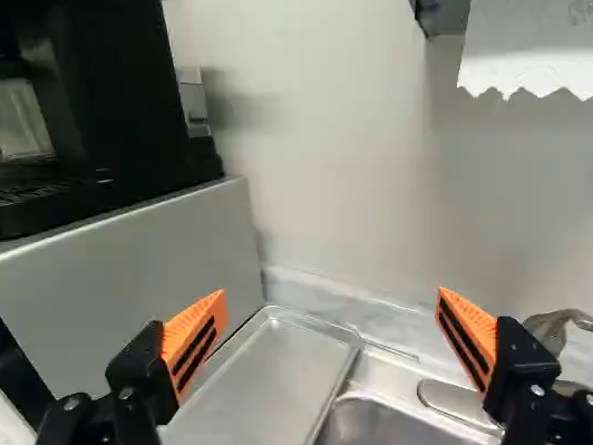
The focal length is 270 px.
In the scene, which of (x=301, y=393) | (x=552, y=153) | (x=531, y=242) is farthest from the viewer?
(x=301, y=393)

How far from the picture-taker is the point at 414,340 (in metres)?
0.471

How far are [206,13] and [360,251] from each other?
498 mm

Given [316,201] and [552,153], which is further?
[316,201]

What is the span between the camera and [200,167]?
0.443 metres

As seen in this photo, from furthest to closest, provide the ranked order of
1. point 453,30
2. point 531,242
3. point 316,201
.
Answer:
point 316,201 → point 531,242 → point 453,30

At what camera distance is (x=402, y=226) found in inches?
17.37

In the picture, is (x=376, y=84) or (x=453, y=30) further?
(x=376, y=84)

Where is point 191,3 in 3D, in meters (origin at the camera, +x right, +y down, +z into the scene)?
(-0.180, -0.378, 0.497)

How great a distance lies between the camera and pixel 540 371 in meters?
0.091

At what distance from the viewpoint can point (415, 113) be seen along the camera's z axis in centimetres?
37.5

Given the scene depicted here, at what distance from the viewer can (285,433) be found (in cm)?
36.7

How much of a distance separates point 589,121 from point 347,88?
315 mm

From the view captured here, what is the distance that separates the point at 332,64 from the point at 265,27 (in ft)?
0.428

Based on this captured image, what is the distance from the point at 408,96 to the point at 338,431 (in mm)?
524

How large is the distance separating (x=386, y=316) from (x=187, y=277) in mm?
357

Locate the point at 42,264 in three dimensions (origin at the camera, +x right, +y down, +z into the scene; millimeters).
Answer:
(-238, 41, 274)

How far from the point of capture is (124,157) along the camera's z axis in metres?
0.348

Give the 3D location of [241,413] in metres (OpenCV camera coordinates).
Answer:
(-0.084, 0.292, 0.402)

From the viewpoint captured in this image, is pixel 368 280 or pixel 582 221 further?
pixel 368 280

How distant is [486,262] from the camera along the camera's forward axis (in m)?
0.389

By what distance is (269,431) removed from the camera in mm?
373

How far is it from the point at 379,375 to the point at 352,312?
0.125m
